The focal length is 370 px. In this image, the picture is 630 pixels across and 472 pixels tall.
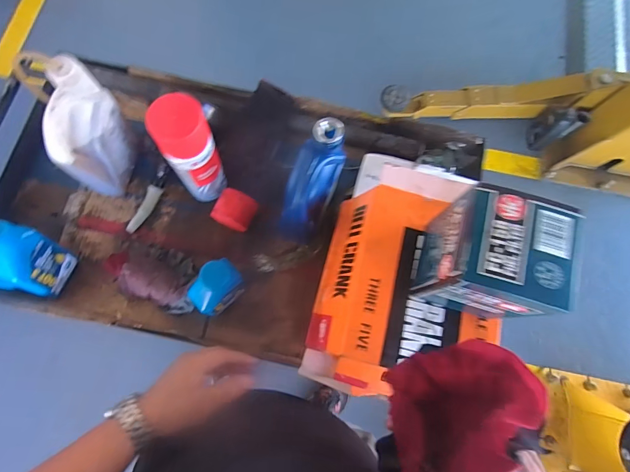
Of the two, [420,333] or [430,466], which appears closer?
[430,466]

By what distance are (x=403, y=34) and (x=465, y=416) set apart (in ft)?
6.91

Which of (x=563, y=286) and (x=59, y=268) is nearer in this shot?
(x=563, y=286)

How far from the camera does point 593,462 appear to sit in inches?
50.41

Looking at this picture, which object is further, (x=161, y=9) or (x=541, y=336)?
(x=161, y=9)

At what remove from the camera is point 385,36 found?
2025 mm

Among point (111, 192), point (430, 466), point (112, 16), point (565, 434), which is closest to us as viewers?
point (430, 466)

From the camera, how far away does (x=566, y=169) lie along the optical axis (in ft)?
5.25

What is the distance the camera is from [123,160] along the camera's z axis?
0.59 meters

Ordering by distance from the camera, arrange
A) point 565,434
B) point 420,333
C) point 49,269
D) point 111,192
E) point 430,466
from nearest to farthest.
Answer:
point 430,466 < point 420,333 < point 49,269 < point 111,192 < point 565,434

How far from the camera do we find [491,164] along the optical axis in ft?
5.26

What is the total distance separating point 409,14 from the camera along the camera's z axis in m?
1.96

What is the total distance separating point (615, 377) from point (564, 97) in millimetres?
1052

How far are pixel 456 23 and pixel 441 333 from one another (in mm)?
1948

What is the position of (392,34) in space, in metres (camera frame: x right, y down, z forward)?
(0.419, -1.100, 2.012)

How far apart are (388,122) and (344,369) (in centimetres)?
42.9

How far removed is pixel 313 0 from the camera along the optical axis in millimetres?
2009

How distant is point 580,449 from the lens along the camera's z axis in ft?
4.28

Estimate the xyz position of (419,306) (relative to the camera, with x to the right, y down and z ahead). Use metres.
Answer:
(0.133, 0.090, 0.484)

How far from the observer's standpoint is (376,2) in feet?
6.48

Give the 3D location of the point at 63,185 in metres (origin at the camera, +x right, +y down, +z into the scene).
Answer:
(-0.444, -0.088, 0.626)

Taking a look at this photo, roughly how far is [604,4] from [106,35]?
2531 mm

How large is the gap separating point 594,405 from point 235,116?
1.48 metres
